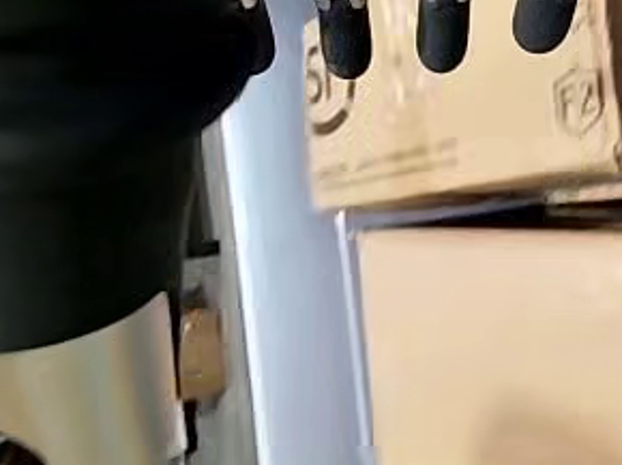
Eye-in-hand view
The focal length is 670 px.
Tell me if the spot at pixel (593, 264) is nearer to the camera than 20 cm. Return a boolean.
False
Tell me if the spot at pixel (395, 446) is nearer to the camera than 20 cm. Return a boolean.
False
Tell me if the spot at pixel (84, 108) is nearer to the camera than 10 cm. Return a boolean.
True
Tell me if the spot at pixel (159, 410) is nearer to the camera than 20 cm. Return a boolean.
True
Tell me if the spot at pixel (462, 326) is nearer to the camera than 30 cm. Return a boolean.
False
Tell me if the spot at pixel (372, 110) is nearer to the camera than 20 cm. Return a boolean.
False
